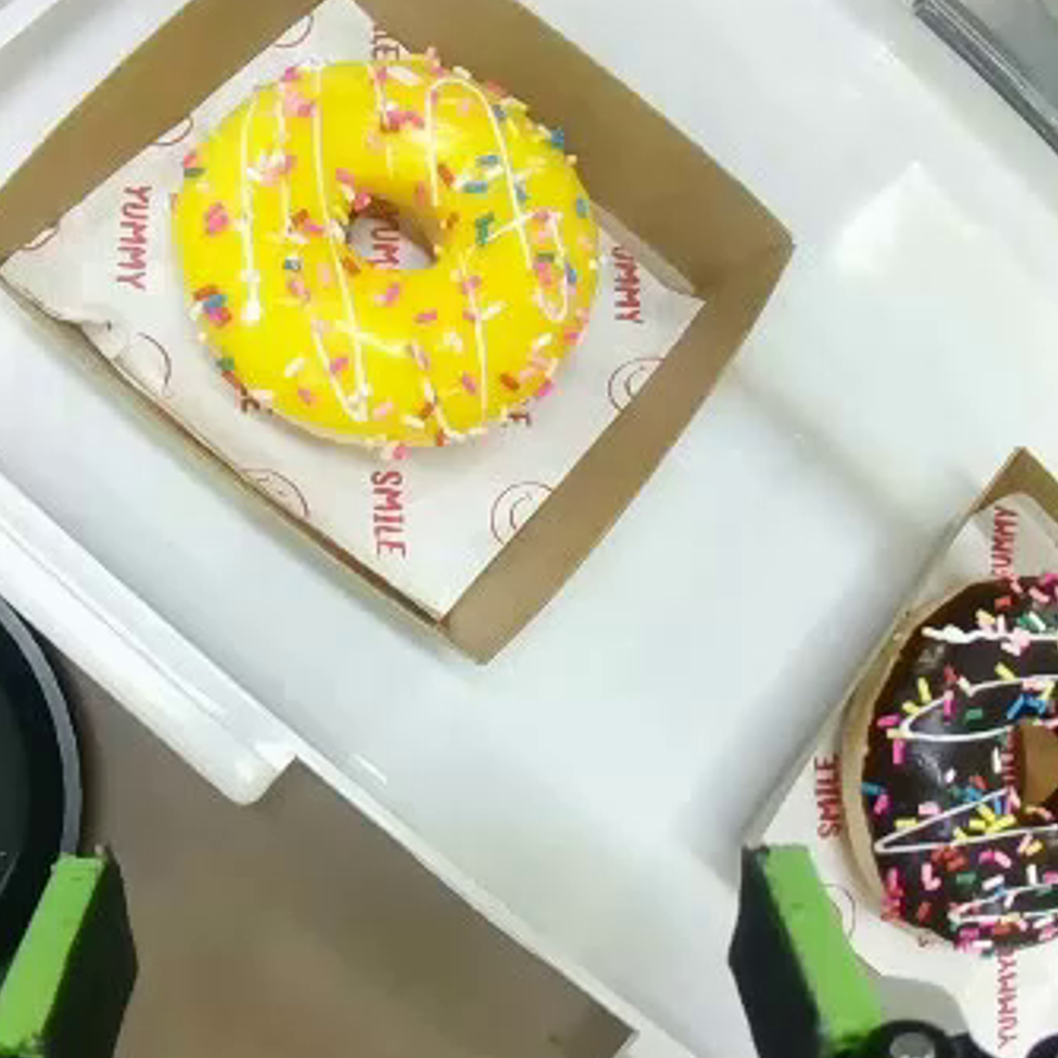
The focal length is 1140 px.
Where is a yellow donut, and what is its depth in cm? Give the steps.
Location: (381, 356)
Endpoints: (184, 274), (597, 232)
Apparent size = √((597 - 184)² + (274 - 232)²) = 415 px
True size ≈ 8.8 cm
Depth = focal length · true size / apparent size = 1140 · 8.8 / 415 = 24.2 cm
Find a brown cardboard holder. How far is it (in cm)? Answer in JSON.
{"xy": [650, 178], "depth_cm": 25.8}
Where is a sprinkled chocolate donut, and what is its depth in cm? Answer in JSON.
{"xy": [1015, 663], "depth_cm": 23.4}
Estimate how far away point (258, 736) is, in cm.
22.3
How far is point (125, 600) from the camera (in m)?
0.227
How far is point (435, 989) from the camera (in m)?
0.240
